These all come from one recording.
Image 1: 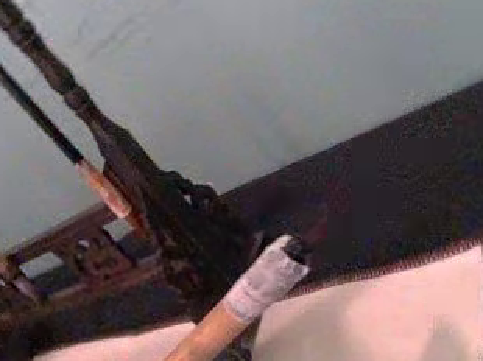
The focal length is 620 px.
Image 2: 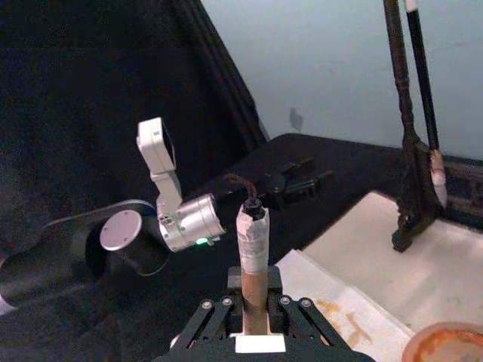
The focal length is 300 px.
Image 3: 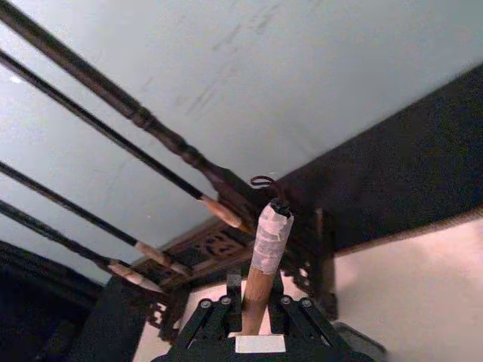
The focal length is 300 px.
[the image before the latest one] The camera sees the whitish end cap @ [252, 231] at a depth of 4.7 inches.
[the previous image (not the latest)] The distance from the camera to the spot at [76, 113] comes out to 29.8 inches.
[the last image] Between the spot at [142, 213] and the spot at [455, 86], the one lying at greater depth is the spot at [142, 213].
